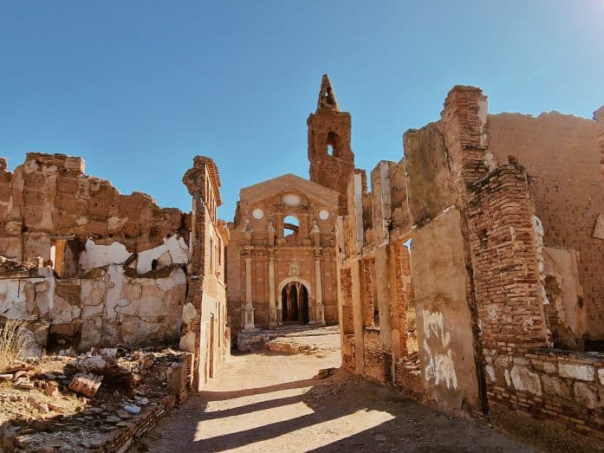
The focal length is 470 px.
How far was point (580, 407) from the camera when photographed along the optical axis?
521 centimetres

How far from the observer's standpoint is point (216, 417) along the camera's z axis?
9.25m

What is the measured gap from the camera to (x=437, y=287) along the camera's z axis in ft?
27.3

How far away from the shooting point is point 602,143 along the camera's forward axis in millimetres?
5054

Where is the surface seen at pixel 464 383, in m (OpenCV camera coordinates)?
(2.53, 2.43, 7.34)

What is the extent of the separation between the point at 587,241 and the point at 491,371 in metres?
2.58

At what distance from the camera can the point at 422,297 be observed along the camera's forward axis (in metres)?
8.87

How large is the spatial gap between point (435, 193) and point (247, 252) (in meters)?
21.2

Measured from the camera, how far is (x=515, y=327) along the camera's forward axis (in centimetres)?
627

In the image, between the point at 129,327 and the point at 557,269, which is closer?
the point at 557,269

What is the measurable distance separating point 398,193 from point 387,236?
101cm

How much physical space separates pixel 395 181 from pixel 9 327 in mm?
9471

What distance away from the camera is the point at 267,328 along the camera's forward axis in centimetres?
2738

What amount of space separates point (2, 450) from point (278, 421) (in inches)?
198

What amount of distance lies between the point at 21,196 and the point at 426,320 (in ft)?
36.6

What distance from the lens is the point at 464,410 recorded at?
729cm

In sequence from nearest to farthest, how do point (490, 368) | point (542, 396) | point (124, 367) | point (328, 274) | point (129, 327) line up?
1. point (542, 396)
2. point (490, 368)
3. point (124, 367)
4. point (129, 327)
5. point (328, 274)

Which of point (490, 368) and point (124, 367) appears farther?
point (124, 367)

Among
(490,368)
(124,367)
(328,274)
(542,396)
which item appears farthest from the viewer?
(328,274)

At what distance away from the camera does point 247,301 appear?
2781 cm

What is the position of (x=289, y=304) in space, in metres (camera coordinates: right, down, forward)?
(-0.84, 5.38, 32.59)

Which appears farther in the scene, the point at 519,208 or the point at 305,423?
the point at 305,423

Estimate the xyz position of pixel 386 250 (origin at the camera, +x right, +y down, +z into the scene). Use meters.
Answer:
(1.94, 0.56, 10.93)
